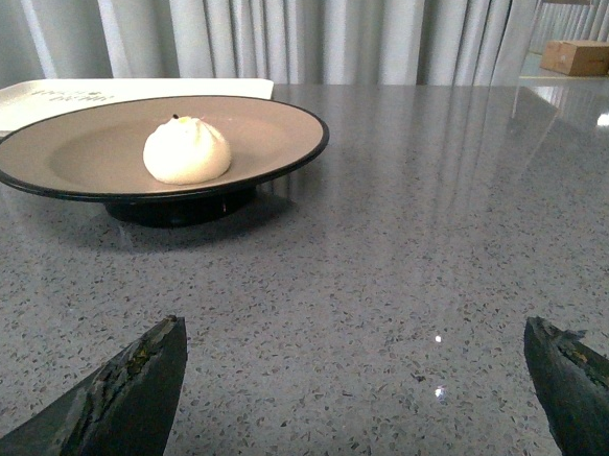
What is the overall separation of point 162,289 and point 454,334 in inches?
5.85

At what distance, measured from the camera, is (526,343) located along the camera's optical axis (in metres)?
0.099

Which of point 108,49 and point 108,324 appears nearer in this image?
point 108,324

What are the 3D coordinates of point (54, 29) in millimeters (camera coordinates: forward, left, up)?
(674, 400, 318)

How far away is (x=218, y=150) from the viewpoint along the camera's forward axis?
279mm

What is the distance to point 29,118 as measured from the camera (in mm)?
507

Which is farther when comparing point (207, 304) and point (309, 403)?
point (207, 304)

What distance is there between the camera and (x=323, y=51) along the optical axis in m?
0.707

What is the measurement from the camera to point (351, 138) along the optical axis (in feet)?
1.467

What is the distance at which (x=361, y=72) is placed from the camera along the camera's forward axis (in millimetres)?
721

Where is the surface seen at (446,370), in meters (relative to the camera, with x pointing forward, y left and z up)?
(0.171, -0.059, -0.060)

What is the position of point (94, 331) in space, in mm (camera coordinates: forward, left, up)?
(193, 97, -48)

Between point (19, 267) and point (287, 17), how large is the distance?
561mm

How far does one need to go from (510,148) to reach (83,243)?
15.45 inches

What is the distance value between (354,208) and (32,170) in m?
0.213

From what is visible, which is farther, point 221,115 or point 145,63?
point 145,63

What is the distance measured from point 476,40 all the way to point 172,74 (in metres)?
0.511

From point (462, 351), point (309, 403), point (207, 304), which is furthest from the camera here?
point (207, 304)

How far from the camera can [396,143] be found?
434 millimetres

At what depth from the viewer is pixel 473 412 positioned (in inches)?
6.04

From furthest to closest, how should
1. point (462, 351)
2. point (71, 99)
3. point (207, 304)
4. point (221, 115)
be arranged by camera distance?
point (71, 99)
point (221, 115)
point (207, 304)
point (462, 351)

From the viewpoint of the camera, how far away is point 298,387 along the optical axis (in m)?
0.164

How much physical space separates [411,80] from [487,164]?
1.240 feet
